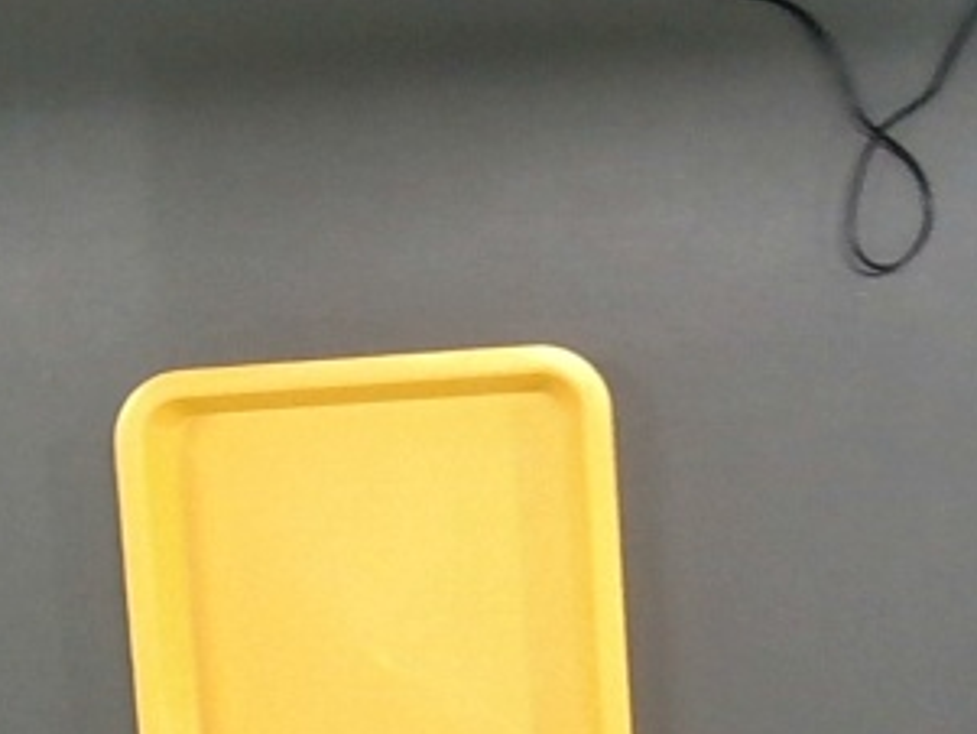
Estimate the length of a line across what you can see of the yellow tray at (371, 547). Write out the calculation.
Physical size ≈ 26.5 cm
Edge pixels: (139, 682), (624, 650)
Size in pixels = sqrt((624 - 139)^2 + (682 - 650)^2) = 486 px
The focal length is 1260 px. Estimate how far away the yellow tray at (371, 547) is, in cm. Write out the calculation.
Depth = focal length * physical size / size in pixels = 1260 * 26.5 / 486 = 68.7 cm
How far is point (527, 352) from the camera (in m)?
0.665
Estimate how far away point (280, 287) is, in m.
0.697
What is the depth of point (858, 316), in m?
0.681
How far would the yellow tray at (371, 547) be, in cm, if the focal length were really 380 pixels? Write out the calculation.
Depth = focal length * physical size / size in pixels = 380 * 26.5 / 486 = 20.7 cm
